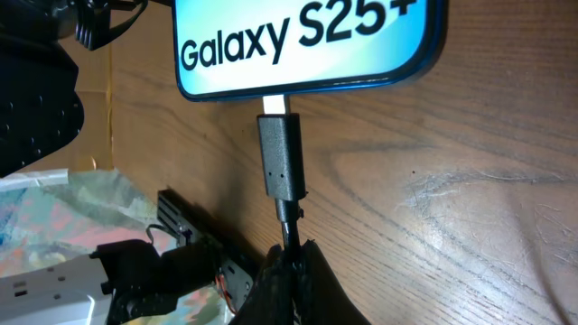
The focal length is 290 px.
Q1. Can you measure the surface at <137, 135> to the surface at <458, 281>? Use cm. Say it as you would aloud.
A1. Sixty-five centimetres.

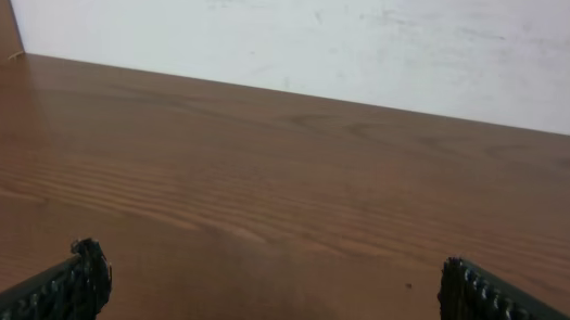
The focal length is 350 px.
Q2. Can you measure the surface at <350, 298> to the surface at <403, 84>? Use cm. Say it as you would aloud.
A2. Forty-one centimetres.

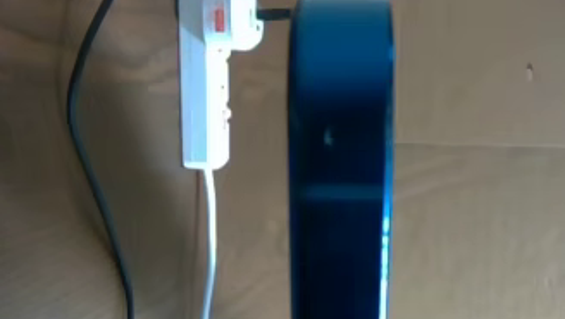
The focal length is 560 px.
Q3. Can you measure the surface at <7, 276> to the surface at <188, 118>? Use cm. Say it as you would aloud.
A3. Twenty-three centimetres.

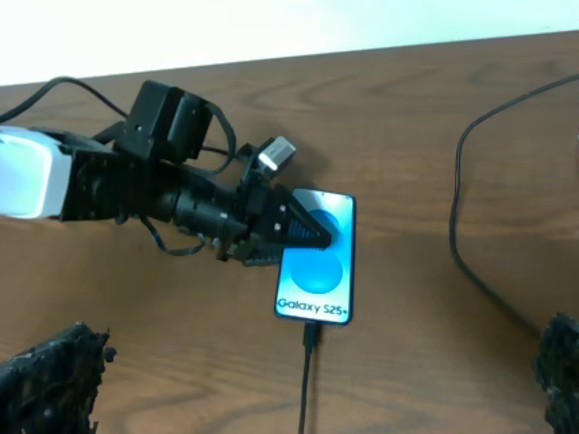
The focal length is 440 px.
Q4. Can you measure the surface at <456, 43> to the surface at <505, 28>? Use cm. Say it as you would aloud.
A4. Seven centimetres.

